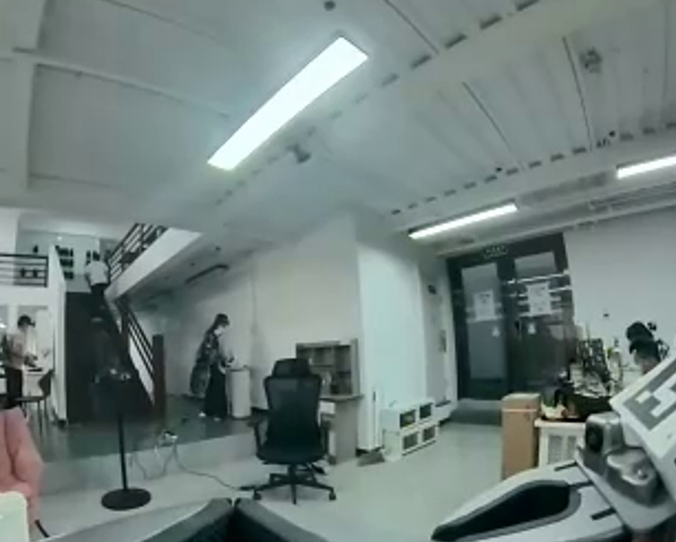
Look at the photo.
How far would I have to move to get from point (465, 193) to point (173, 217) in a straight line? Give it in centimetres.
319.8 cm
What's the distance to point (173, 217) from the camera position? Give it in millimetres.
3168 mm
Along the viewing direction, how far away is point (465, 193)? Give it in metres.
3.951 m
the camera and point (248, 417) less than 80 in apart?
No
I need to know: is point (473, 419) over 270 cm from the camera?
Yes
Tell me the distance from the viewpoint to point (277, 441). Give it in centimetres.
255.6 cm
